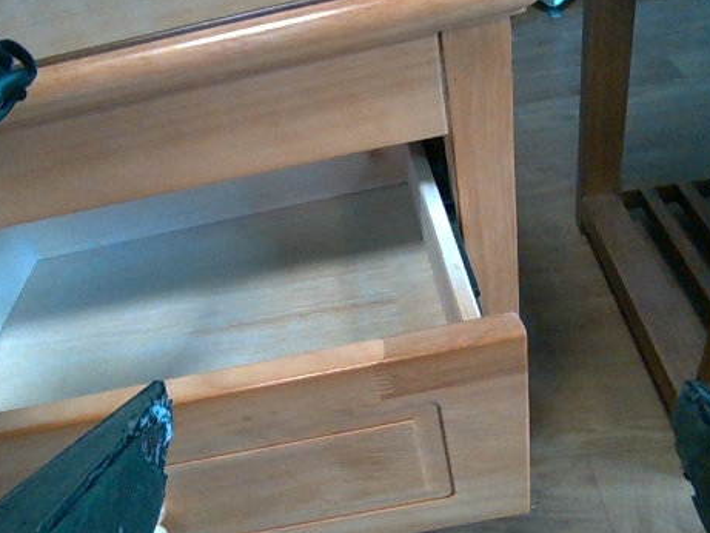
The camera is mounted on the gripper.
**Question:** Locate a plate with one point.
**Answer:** Not in the image

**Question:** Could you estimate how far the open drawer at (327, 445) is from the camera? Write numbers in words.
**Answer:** Two hundred seventy-three millimetres

